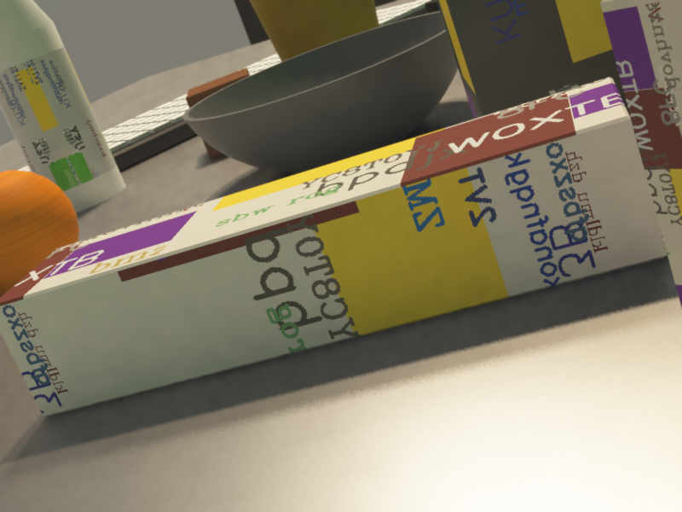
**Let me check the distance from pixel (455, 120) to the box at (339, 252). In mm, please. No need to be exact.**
226 millimeters.

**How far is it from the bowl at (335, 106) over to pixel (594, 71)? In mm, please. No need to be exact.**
117 millimeters.

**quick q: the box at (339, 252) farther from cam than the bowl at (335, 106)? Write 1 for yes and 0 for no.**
0

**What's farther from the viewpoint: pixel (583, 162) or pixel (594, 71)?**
Pixel (594, 71).

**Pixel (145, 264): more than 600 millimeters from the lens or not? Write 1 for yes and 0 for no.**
0

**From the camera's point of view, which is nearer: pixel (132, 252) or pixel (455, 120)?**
Pixel (132, 252).

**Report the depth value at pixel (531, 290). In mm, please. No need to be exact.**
258 millimeters.

